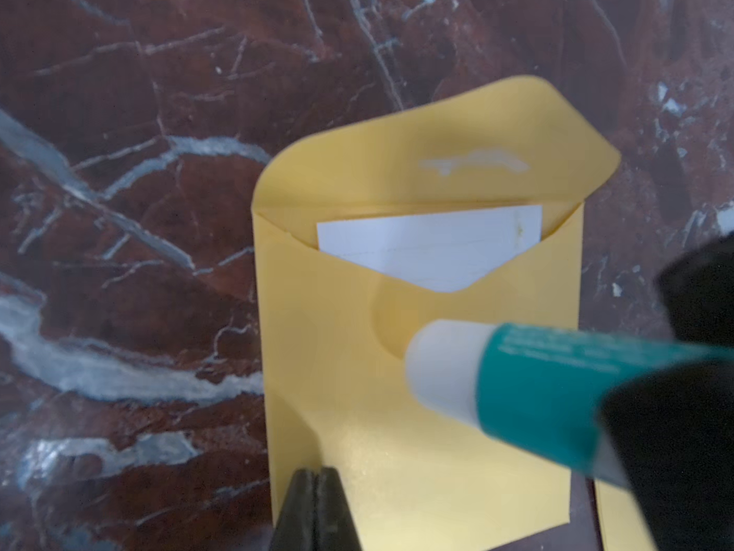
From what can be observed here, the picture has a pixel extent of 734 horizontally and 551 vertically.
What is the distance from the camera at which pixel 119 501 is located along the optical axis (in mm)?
74

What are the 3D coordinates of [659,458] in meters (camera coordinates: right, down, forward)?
(0.033, 0.020, 0.046)

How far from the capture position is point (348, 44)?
9.5cm

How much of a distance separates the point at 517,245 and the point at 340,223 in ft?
0.201

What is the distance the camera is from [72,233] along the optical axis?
0.067m

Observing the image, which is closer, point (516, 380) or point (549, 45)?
point (516, 380)

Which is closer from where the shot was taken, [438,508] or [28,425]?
[28,425]

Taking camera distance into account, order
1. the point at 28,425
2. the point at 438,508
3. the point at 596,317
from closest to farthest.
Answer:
1. the point at 28,425
2. the point at 438,508
3. the point at 596,317

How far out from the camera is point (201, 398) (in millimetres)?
81

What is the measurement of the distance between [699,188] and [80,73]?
225 mm

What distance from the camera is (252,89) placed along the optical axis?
0.084 metres

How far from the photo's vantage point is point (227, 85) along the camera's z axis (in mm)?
81

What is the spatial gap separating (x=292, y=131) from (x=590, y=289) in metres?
0.122

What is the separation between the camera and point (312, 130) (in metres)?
0.091

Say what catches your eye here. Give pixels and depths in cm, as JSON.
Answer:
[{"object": "yellow envelope", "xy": [412, 464], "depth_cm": 11.1}, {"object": "marble table", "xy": [34, 192], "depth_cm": 6.4}, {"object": "white sheet", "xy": [429, 246], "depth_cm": 10.7}, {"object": "glue stick", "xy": [539, 388], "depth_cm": 6.4}]

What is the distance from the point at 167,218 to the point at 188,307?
2.0 centimetres

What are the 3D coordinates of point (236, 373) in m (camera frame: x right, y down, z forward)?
(-0.034, 0.023, 0.085)

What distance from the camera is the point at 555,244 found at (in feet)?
0.430
